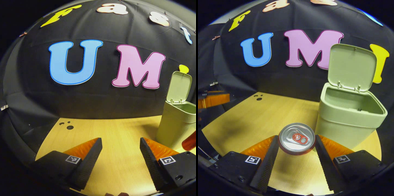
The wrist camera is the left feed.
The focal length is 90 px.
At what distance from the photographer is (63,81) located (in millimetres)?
488

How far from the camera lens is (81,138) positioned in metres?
0.466

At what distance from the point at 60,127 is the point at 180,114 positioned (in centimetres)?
72.2

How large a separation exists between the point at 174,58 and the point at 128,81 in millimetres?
478

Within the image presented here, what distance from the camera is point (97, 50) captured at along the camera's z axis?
41.9 cm

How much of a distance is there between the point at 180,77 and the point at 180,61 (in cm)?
34.6

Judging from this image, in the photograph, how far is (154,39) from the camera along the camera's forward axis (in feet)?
1.227

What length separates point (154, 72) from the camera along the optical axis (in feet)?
1.545

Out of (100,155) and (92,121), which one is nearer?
(100,155)

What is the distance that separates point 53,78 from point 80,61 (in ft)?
0.648

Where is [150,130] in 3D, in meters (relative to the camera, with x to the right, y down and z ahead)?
(0.344, 0.258, 0.476)

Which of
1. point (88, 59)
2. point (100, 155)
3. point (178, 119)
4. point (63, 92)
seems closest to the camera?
point (178, 119)

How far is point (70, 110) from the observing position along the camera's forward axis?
617 mm

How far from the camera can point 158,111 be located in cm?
62.1

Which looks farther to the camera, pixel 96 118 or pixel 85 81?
pixel 96 118

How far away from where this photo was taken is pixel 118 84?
50.8cm

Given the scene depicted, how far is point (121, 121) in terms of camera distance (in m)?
0.628

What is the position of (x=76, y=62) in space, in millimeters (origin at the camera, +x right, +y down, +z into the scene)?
(-131, -217, 444)

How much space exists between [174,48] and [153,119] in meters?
0.732

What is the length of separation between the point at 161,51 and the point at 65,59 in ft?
2.073

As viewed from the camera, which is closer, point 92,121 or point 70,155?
point 70,155

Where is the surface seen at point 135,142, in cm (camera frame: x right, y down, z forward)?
(19.5, 28.7, 39.5)

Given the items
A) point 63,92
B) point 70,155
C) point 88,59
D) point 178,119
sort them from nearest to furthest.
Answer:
point 70,155 → point 178,119 → point 88,59 → point 63,92
